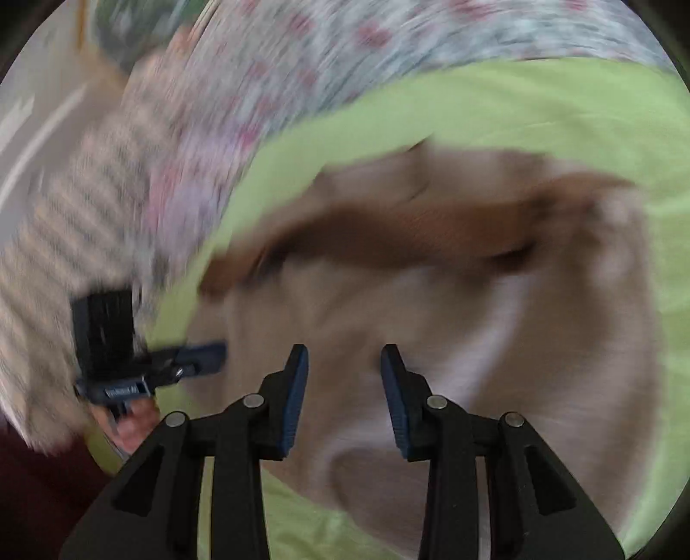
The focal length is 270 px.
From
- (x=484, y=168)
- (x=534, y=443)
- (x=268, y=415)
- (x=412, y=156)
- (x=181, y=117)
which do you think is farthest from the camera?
(x=181, y=117)

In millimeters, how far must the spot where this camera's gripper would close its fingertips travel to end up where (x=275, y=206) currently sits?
309

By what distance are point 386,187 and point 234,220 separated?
0.336 metres

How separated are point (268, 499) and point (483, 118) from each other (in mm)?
377

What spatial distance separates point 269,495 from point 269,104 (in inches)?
22.90

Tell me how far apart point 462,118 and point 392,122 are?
92 mm

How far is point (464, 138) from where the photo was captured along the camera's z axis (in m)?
0.205

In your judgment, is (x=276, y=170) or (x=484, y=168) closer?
(x=484, y=168)

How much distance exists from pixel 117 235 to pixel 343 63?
0.644 m

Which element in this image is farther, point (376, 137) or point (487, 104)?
point (376, 137)

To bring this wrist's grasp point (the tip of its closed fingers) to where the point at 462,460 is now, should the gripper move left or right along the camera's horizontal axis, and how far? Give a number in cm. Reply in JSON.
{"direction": "right", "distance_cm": 3.0}

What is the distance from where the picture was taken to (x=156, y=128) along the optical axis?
461 millimetres

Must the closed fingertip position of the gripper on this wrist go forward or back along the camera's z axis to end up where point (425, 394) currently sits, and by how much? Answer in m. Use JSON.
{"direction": "back", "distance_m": 0.045}

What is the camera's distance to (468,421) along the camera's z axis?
0.066 metres

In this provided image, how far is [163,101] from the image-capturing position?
437 mm

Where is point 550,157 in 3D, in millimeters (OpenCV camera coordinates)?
(154, -97, 134)

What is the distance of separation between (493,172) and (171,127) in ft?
2.366

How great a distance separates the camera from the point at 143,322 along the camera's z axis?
509mm

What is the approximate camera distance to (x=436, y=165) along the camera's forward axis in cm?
21.2

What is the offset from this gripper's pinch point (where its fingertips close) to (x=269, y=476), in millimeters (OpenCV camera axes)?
(-55, 104, 27)

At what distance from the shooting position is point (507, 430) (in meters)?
0.061

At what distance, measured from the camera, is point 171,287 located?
0.527 metres

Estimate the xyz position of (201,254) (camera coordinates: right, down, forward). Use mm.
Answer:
(-303, -71, 511)

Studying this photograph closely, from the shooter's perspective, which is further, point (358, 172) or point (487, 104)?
point (358, 172)

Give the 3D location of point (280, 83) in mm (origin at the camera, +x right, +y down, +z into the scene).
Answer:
(-108, -357, 355)

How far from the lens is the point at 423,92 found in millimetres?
248

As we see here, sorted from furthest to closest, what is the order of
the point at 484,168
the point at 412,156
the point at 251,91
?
1. the point at 251,91
2. the point at 412,156
3. the point at 484,168
